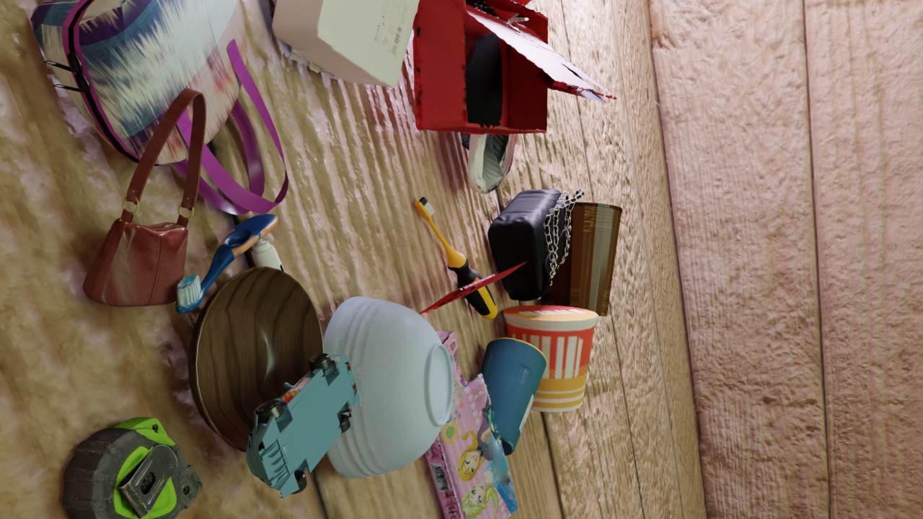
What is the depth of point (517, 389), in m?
0.74
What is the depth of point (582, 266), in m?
0.97
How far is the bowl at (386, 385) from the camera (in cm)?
54.3
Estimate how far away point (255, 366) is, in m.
0.42
